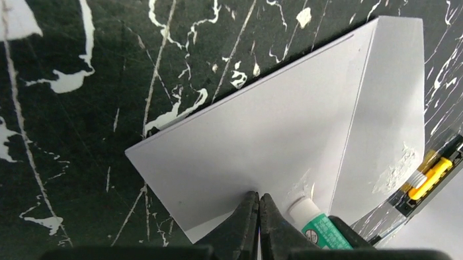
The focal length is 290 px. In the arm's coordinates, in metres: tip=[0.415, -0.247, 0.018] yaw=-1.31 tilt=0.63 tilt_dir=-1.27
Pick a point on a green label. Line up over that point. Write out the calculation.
Green label: pixel (320, 231)
Spot straight below the gripper: (256, 193)
Error right in the picture ≈ 0.031 m
Error up in the picture ≈ -0.039 m
Picture right, in the arm's axes = (cos(yaw), sin(yaw)) = (cos(-1.31), sin(-1.31)) = (0.258, -0.966)
Picture up, in the arm's axes = (-sin(yaw), cos(yaw)) = (0.966, 0.258)
Move = error right × picture right + error up × picture up = 0.031 × (0.258, -0.966) + (-0.039) × (0.966, 0.258) = (-0.030, -0.040) m
Target = tip + move = (0.415, -0.247) + (-0.030, -0.040) = (0.385, -0.287) m
Distance to move = √((-0.030)² + (-0.040)²) = 0.050 m
Lined up before moving (within 0.02 m)? 0.050 ≥ 0.02, so no
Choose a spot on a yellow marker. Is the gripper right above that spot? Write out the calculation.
Yellow marker: pixel (433, 174)
Spot straight below the gripper: (256, 193)
Error right in the picture ≈ 0.343 m
Error up in the picture ≈ -0.233 m, after correcting for the viewing angle (in raw pixels, the point is above the landing spot)
Picture right, in the arm's axes = (cos(yaw), sin(yaw)) = (cos(-1.31), sin(-1.31)) = (0.258, -0.966)
Picture up, in the arm's axes = (-sin(yaw), cos(yaw)) = (0.966, 0.258)
Move = error right × picture right + error up × picture up = 0.343 × (0.258, -0.966) + (-0.233) × (0.966, 0.258) = (-0.137, -0.391) m
Target = tip + move = (0.415, -0.247) + (-0.137, -0.391) = (0.278, -0.638) m
Distance to move = √((-0.137)² + (-0.391)²) = 0.414 m
Lined up (within 0.02 m)? 0.414 ≥ 0.02, so no
